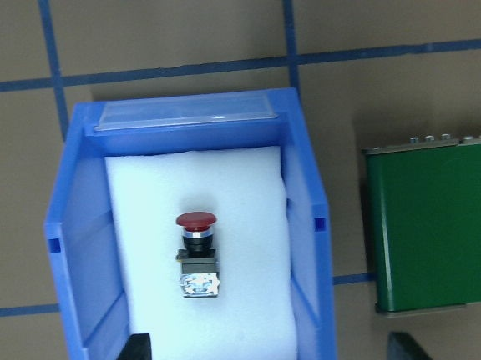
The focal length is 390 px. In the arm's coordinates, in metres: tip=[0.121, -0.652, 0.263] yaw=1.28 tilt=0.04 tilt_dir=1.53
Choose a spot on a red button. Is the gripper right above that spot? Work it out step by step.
Red button: pixel (196, 221)
Where the gripper would land: (248, 235)
Error right in the picture ≈ -0.048 m
Error up in the picture ≈ 0.021 m
Picture right, in the arm's axes = (cos(yaw), sin(yaw)) = (cos(1.28), sin(1.28)) = (0.287, 0.958)
Picture up, in the arm's axes = (-sin(yaw), cos(yaw)) = (-0.958, 0.287)
Move = error right * picture right + error up * picture up = -0.048 * (0.287, 0.958) + 0.021 * (-0.958, 0.287) = (-0.034, -0.040) m
Target = tip + move = (0.121, -0.652) + (-0.034, -0.040) = (0.087, -0.692) m
Length of the move = sqrt((-0.034)^2 + (-0.040)^2) = 0.052 m
Lined up (within 0.02 m)? 0.052 >= 0.02, so no
